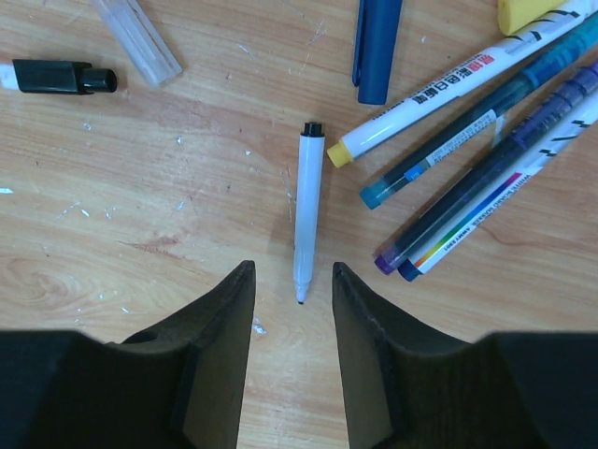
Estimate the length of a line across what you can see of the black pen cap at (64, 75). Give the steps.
Real span ≈ 1.2 cm
Endpoints: (64, 94), (65, 61)
Span in the image = √((65 − 64)² + (94 − 61)²) = 33 px
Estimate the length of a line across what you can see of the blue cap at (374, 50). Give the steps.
Real span ≈ 1.4 cm
Endpoints: (355, 48), (393, 53)
Span in the image = √((393 − 355)² + (53 − 48)²) = 38 px
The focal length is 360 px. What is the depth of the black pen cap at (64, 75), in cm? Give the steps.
Distance from the camera = focal length × real span ÷ span in the image = 360 × 1.2 ÷ 33 = 13.1 cm
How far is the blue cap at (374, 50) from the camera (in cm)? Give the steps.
Distance from the camera = focal length × real span ÷ span in the image = 360 × 1.4 ÷ 38 = 13.3 cm
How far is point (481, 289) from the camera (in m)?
0.18
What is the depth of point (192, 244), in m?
0.17
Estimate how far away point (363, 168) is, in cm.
15.6
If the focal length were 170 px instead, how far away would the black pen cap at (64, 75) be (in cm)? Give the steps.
Distance from the camera = focal length × real span ÷ span in the image = 170 × 1.2 ÷ 33 = 6.2 cm
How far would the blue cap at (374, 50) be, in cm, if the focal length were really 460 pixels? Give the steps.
Distance from the camera = focal length × real span ÷ span in the image = 460 × 1.4 ÷ 38 = 16.9 cm
